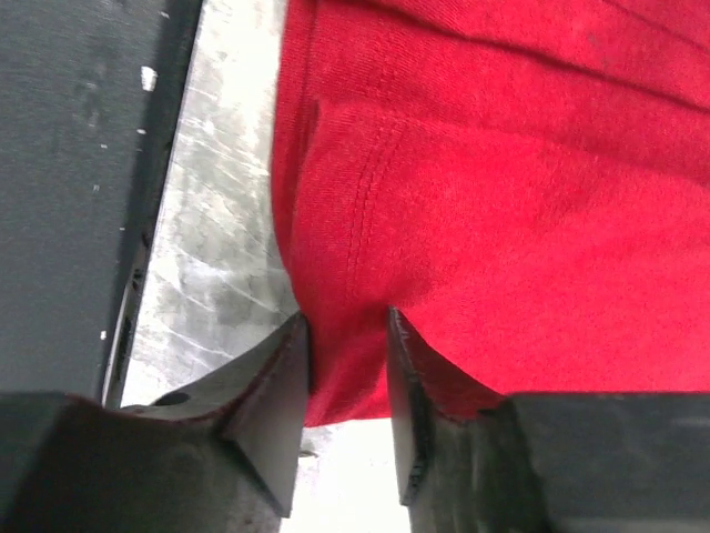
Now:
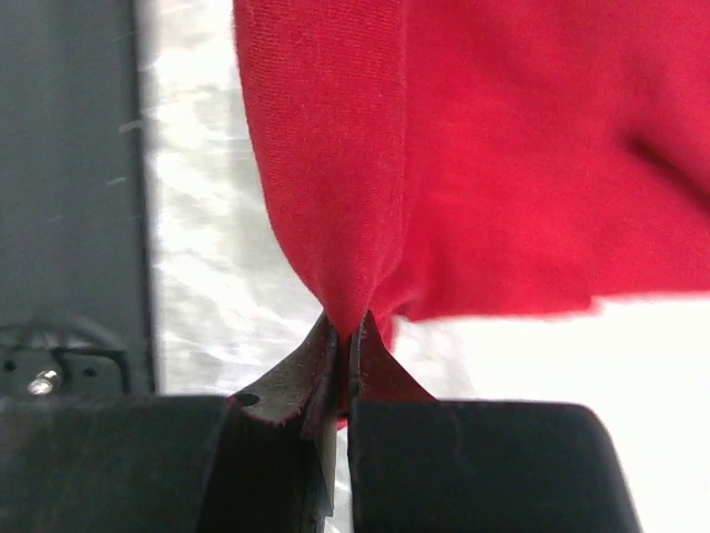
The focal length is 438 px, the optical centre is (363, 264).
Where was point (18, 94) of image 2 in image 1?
out of view
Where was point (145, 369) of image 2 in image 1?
out of view
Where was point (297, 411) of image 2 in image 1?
on the gripper
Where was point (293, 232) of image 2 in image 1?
moved
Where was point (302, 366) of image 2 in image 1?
on the gripper
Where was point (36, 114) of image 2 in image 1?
out of view
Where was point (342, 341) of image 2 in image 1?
on the gripper
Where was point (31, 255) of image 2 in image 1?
out of view
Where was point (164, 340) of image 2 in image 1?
out of view
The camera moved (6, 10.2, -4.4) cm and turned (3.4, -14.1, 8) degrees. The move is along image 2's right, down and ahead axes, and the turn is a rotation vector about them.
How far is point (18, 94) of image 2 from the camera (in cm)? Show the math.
Match in image 1: out of view, so can't triangulate
Estimated depth ~ 18.5 cm
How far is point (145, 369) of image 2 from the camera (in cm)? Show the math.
Match in image 1: out of view, so can't triangulate
Estimated depth ~ 23.7 cm
